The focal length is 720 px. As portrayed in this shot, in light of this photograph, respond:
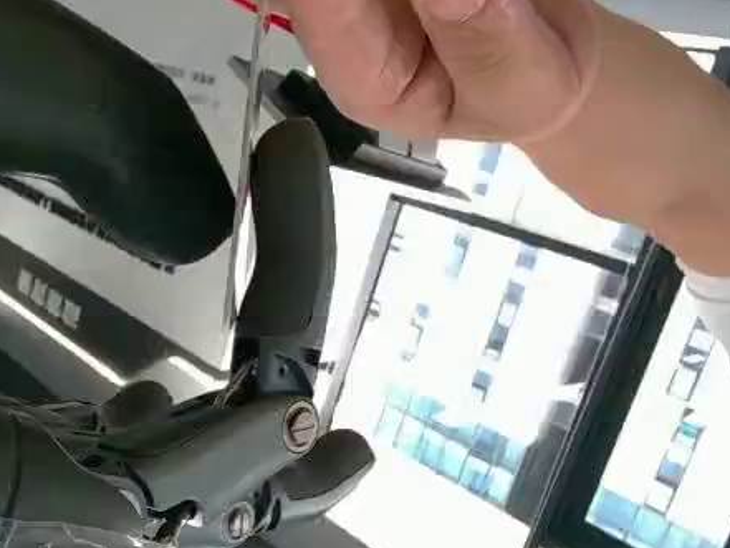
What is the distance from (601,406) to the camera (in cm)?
320.6

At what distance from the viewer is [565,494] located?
10.669ft

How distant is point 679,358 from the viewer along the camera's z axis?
122.96 inches

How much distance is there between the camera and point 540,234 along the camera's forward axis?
11.623 ft

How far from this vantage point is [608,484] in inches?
125.63

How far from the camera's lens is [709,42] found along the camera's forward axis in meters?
3.132

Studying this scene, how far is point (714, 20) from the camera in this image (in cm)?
310.7
